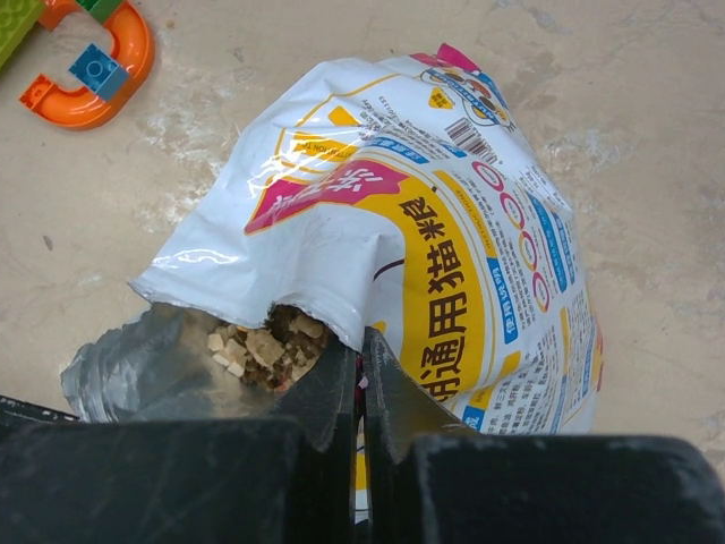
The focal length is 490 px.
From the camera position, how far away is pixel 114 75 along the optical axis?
1.331 feet

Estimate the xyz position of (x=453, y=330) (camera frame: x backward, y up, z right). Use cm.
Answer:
(-17.2, -2.0, 3.2)

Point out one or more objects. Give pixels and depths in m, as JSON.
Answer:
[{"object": "bag", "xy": [419, 227], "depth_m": 0.164}]

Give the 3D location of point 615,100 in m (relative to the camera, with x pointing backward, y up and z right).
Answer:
(-0.433, 0.152, 0.224)

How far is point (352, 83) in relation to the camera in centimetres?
23.7

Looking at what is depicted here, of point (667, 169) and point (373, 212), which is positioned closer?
point (373, 212)

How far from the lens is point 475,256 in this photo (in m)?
0.18

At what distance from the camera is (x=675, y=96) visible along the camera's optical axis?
433 mm

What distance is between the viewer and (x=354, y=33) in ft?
1.44

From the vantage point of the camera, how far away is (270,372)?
325mm

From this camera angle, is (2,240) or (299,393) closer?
(299,393)

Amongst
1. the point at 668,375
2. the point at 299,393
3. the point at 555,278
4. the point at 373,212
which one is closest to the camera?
the point at 299,393

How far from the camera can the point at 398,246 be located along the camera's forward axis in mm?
156

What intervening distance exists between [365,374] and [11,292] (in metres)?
0.45

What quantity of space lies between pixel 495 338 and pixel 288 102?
0.485 ft

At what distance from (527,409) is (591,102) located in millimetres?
329

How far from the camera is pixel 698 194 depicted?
42.8cm

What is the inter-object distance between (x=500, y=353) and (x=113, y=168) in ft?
1.28
